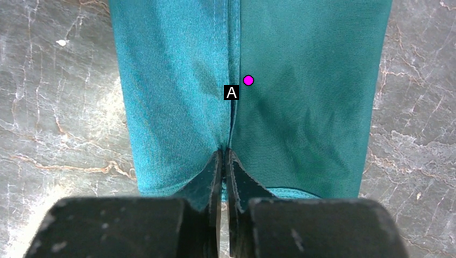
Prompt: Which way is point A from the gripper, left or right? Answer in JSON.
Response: {"result": "right"}

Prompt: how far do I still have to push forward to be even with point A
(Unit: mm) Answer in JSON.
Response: {"result_mm": 35}

